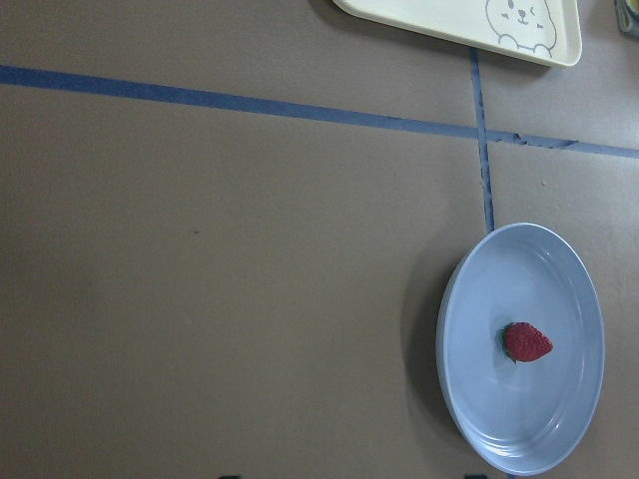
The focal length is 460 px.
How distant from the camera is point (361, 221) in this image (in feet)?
1.09

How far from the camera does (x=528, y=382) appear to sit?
395 mm

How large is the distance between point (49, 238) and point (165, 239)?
0.189 ft

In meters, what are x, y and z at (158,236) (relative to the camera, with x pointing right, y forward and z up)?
(-0.092, 0.264, 0.004)

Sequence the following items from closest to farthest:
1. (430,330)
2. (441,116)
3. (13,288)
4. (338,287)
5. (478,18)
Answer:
1. (13,288)
2. (338,287)
3. (430,330)
4. (441,116)
5. (478,18)

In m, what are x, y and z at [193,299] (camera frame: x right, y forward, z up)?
(-0.074, 0.271, -0.034)

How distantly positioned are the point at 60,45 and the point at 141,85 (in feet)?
0.14

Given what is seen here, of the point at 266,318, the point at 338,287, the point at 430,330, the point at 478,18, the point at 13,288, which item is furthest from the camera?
the point at 478,18

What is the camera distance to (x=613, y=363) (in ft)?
1.54

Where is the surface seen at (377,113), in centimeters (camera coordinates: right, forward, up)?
(4.4, 35.0, 9.7)

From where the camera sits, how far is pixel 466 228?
0.39 m

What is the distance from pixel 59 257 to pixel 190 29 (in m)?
0.16

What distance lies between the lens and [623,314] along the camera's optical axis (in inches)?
19.10

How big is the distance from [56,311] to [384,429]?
8.77 inches

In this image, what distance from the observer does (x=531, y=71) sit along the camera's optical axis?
1.467 ft

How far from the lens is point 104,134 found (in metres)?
0.26

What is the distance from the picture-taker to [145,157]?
265mm

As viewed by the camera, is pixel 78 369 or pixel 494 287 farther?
pixel 494 287

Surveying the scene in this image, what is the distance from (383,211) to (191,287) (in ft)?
0.50

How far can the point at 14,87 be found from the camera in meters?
0.24

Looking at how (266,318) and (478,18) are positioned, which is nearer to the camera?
(266,318)

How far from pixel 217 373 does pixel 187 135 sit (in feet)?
0.47

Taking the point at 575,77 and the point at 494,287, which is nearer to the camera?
the point at 494,287
